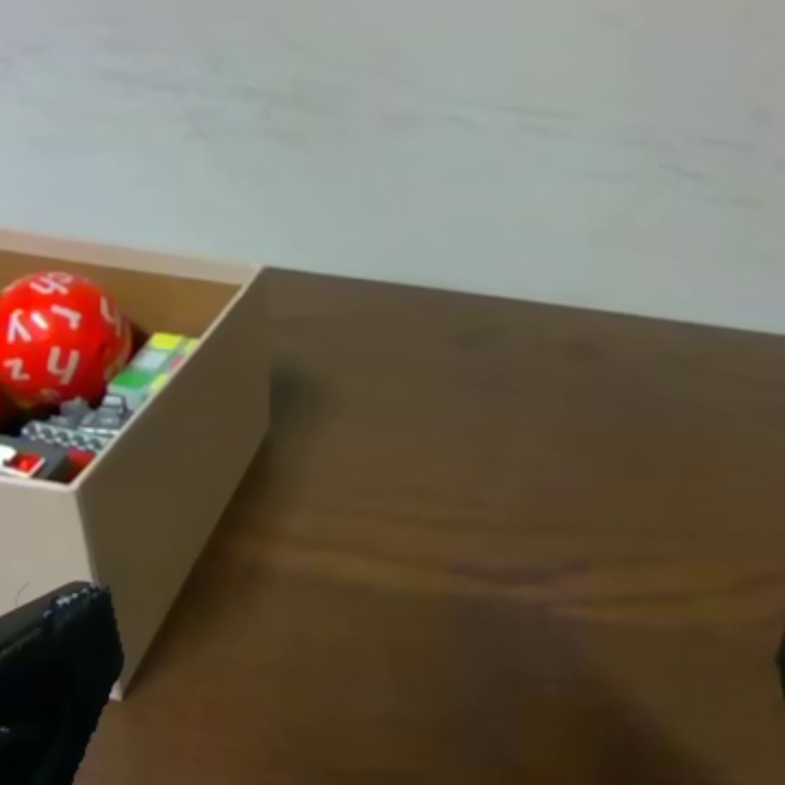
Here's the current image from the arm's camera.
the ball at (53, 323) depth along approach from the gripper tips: 22.4 cm
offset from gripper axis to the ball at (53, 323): left 17.5 cm / down 3.2 cm
